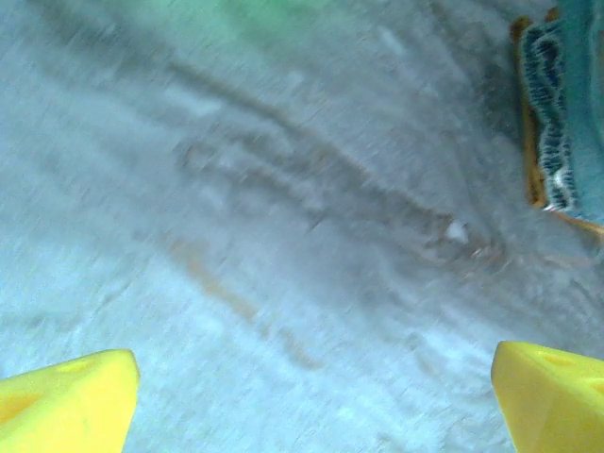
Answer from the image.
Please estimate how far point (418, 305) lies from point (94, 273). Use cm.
21.2 centimeters

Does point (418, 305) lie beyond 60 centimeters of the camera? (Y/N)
N

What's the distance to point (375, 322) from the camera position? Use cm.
25.4 centimeters

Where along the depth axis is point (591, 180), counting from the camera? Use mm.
309 millimeters

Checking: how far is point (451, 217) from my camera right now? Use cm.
30.8 centimeters

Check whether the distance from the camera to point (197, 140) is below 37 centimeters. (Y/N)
Y

